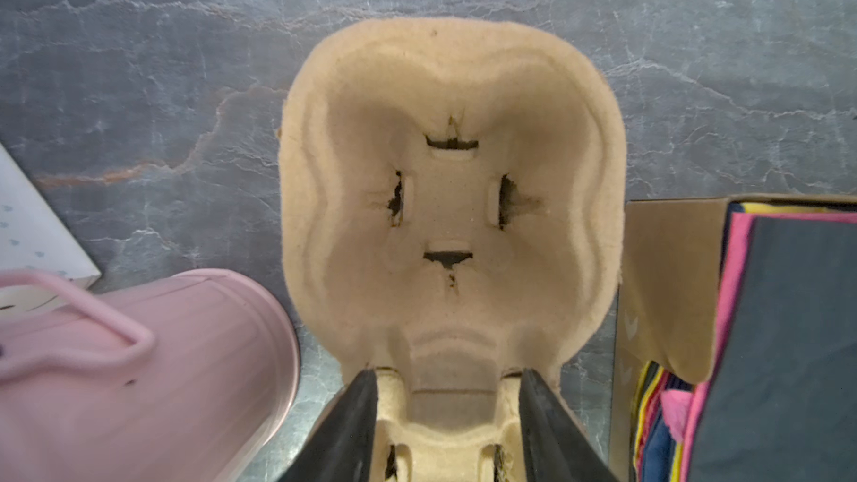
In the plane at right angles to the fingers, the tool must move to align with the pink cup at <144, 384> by 86 mm left and 6 mm up.
